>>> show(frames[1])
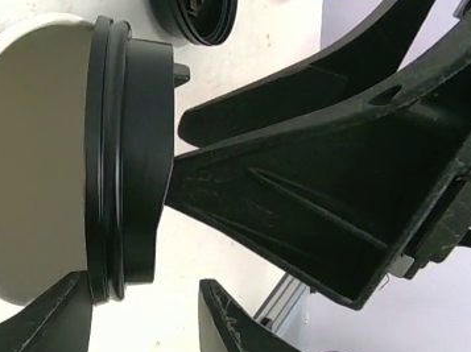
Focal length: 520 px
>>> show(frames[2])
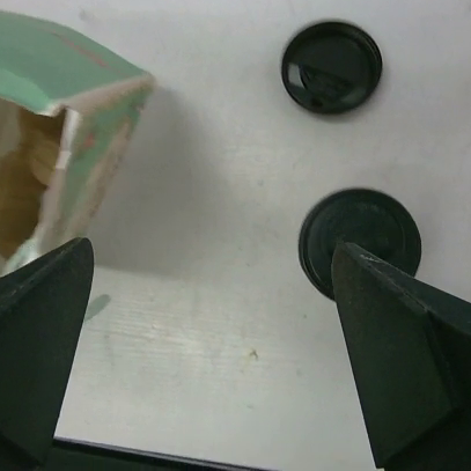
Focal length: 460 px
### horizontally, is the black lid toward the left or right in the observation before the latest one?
left

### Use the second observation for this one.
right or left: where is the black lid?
right

